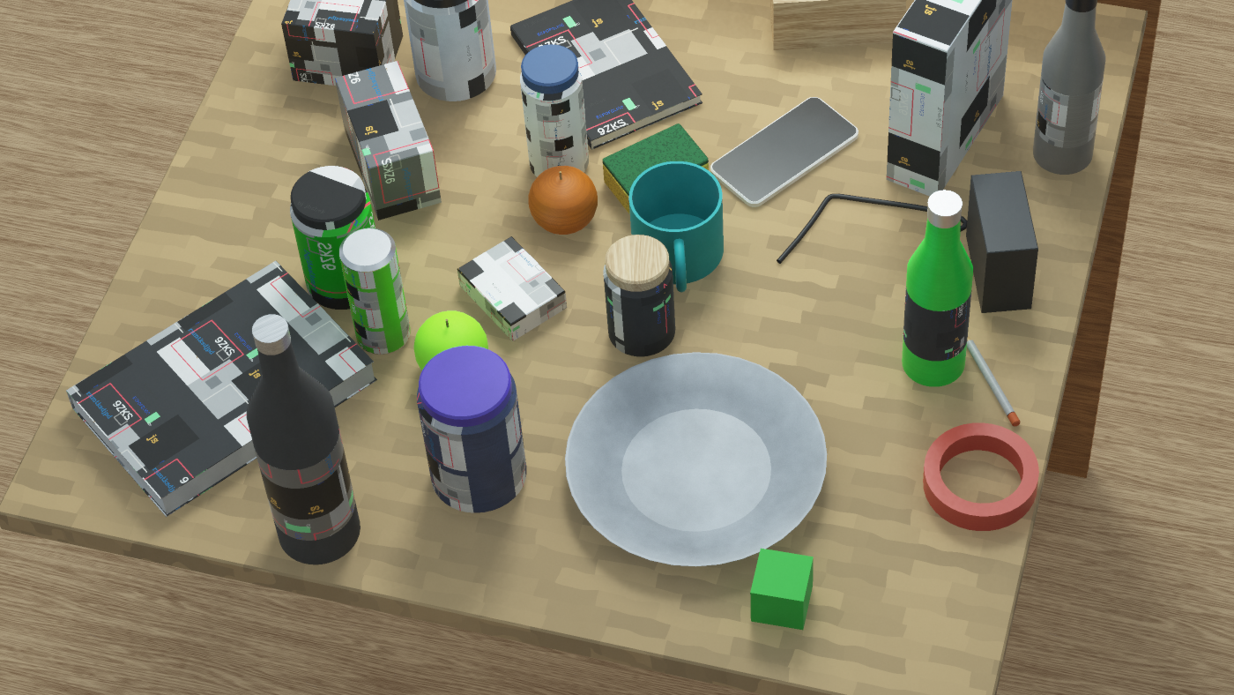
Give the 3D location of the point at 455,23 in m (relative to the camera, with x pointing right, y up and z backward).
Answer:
(-0.162, 0.325, -2.704)

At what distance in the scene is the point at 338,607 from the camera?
11.451ft

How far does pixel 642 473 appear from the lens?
2.496 meters

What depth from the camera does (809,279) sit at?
8.636ft

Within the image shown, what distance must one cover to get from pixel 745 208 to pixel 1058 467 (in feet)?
3.342

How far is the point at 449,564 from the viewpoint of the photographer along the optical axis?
244.9 centimetres

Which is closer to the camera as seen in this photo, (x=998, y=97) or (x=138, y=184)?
(x=998, y=97)

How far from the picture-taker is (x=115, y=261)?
386.7 cm

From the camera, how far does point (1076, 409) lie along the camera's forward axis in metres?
3.447

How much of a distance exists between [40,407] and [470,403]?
1.496 metres

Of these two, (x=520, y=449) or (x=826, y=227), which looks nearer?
(x=520, y=449)

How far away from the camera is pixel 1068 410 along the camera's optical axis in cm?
345.3

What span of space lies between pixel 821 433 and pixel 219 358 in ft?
1.896

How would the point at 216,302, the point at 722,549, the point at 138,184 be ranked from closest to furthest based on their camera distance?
the point at 722,549
the point at 216,302
the point at 138,184

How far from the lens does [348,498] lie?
2.419m

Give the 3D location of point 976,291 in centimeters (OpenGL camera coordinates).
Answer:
(34.8, 5.4, -261.3)

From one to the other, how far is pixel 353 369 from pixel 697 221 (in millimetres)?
382

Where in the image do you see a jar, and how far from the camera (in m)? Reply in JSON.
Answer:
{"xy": [472, 429], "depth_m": 2.378}
